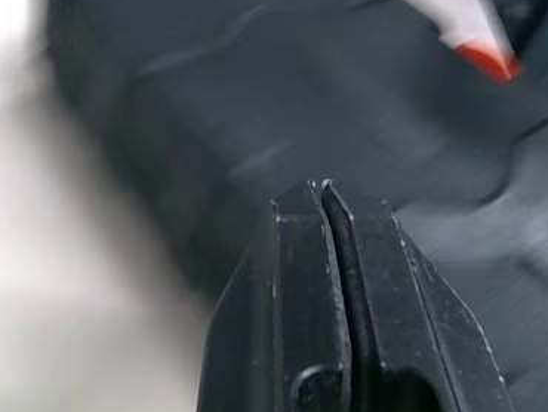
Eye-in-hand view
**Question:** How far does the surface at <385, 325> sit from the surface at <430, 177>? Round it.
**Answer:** roughly 11 cm

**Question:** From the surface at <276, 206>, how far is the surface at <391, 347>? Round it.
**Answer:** roughly 3 cm

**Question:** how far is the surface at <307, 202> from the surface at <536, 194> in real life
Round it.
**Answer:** roughly 12 cm

